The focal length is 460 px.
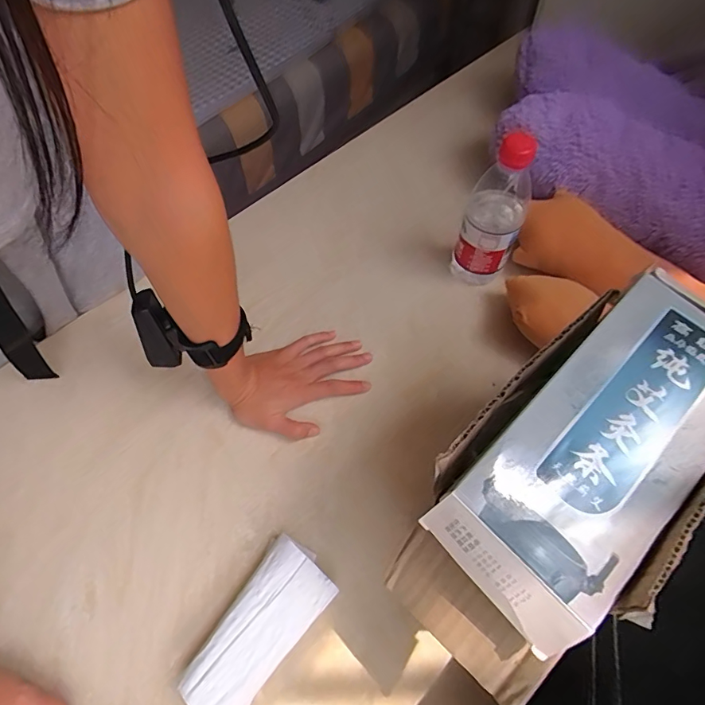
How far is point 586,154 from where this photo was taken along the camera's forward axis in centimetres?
54.8

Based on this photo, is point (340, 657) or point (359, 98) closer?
point (340, 657)

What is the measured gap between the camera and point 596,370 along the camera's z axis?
0.915 feet

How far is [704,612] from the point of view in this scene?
322mm

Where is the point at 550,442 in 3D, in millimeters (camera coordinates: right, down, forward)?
(109, 50, 264)

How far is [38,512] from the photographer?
1.385 feet

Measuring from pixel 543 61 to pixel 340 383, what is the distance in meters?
0.57

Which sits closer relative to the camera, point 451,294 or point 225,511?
point 225,511

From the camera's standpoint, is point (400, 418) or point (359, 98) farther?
point (359, 98)

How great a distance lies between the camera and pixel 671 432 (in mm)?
268

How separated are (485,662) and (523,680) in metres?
0.02

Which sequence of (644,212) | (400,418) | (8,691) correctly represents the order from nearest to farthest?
1. (8,691)
2. (400,418)
3. (644,212)

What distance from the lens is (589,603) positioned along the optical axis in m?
0.23

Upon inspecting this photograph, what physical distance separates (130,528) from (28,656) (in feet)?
0.38

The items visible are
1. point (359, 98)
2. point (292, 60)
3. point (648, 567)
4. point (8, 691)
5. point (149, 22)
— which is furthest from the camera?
point (359, 98)

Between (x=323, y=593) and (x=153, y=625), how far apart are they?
0.15 metres

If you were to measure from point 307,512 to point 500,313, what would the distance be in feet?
1.03

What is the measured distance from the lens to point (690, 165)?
1.695 ft

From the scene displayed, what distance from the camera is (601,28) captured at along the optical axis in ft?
2.27

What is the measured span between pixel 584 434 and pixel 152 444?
38.8cm

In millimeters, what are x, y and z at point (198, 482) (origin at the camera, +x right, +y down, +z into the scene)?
(-151, 126, 440)

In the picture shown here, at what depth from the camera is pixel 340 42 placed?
1232 mm

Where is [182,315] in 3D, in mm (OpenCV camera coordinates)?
(-131, -29, 342)
